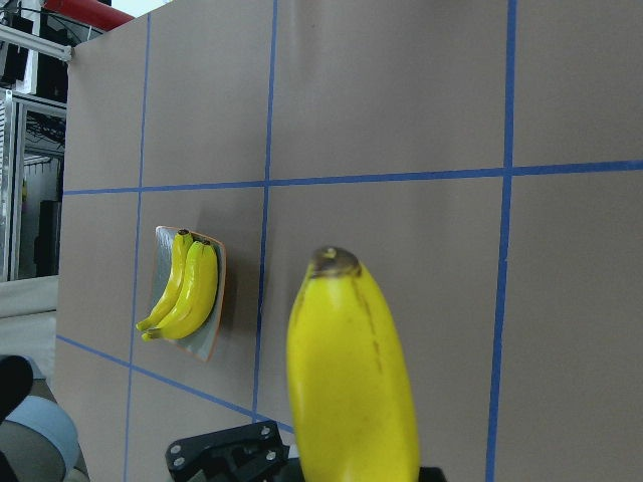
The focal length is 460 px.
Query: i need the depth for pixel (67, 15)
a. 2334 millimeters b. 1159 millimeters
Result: b
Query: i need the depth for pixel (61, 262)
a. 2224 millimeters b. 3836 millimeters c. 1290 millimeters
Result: c
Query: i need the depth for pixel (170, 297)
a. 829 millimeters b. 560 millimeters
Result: a
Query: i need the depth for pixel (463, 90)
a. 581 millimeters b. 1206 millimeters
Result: a
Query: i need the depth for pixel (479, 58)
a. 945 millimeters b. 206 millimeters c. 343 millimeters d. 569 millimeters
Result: d
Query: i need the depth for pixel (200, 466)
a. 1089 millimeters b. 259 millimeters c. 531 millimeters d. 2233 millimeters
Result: b
